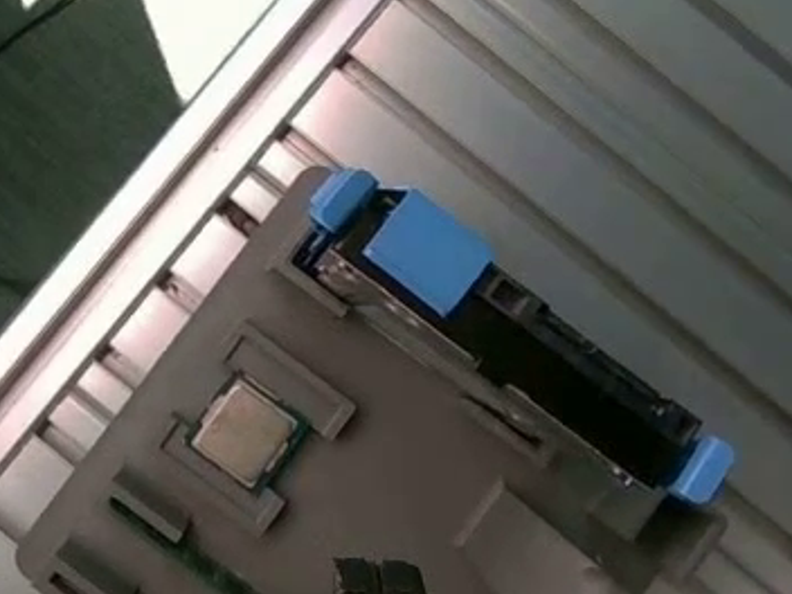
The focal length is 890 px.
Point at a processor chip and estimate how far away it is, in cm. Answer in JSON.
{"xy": [244, 435], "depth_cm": 35.3}
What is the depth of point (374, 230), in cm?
22.1
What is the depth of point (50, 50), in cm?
121.7
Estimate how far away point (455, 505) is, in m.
0.365
